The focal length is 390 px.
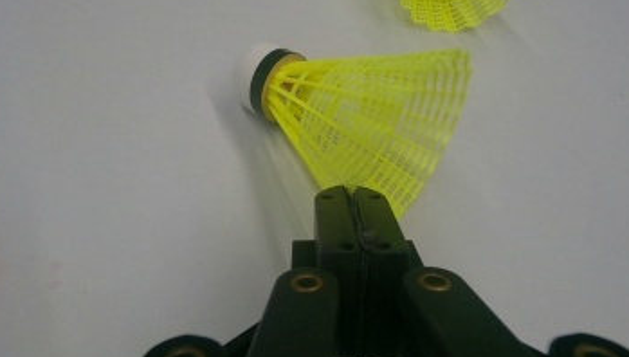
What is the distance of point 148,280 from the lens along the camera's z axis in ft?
0.402

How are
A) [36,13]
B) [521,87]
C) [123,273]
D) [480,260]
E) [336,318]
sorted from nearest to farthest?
[336,318] → [123,273] → [480,260] → [36,13] → [521,87]

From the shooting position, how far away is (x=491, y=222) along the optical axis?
0.155 metres

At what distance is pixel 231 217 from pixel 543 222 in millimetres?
125

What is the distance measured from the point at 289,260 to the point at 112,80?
101mm

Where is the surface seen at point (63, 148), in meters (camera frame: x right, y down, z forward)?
(-0.089, -0.011, 0.139)

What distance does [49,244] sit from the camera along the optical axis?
0.123 metres

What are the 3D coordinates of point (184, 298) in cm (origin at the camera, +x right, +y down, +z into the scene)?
(-4.1, 3.8, 12.2)

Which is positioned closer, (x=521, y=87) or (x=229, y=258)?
(x=229, y=258)

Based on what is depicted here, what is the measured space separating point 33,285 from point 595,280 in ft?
0.648

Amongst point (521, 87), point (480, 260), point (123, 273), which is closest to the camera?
point (123, 273)

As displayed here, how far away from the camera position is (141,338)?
11.4 centimetres

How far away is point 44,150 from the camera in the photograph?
13.7 centimetres

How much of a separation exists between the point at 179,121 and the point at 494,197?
0.430ft

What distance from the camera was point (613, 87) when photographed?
0.699 feet

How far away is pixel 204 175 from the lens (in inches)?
5.66

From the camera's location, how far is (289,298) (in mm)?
64

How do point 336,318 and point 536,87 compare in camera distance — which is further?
point 536,87

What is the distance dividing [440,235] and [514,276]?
1.23 inches

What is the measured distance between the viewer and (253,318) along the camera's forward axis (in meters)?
0.122

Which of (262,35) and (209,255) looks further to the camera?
(262,35)

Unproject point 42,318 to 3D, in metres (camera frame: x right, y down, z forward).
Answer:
(-0.079, 0.041, 0.112)

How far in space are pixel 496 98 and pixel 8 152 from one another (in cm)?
20.5
